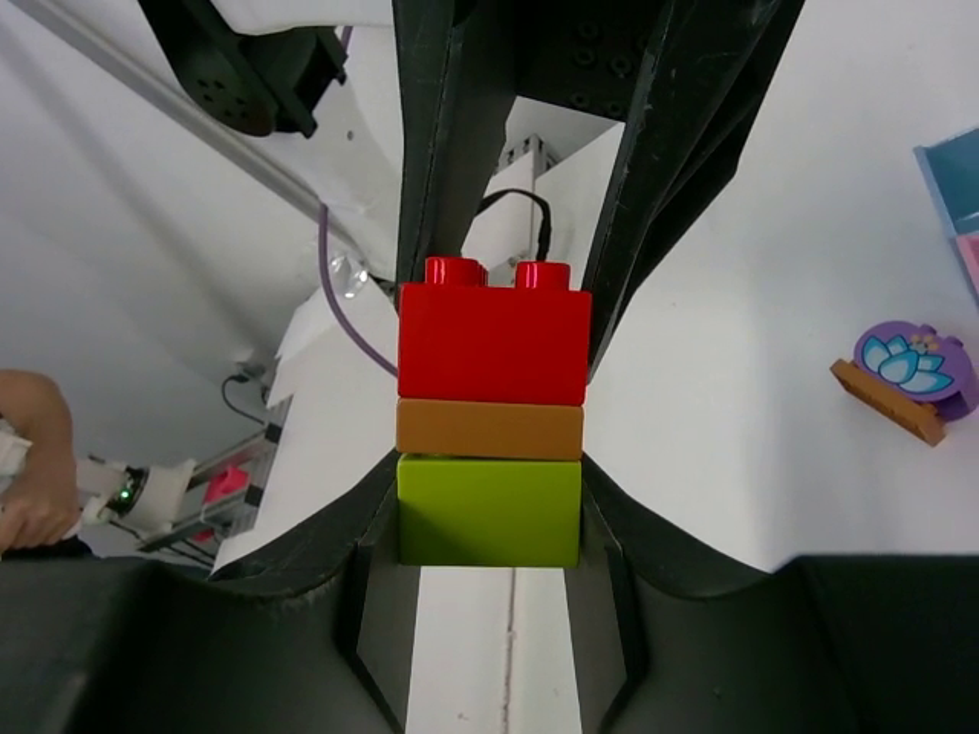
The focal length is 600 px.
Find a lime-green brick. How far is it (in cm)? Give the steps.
Location: (470, 511)
Opposite edges: (488, 564), (489, 460)
Size in pixels = sqrt((489 - 488)^2 + (564 - 460)^2) = 104 px
Physical size: about 1.8 cm
Distance = focal length * physical size / size in pixels = 600 * 1.8 / 104 = 10.4 cm
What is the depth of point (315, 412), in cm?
92.6
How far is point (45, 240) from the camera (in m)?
1.098
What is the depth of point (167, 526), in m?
1.029
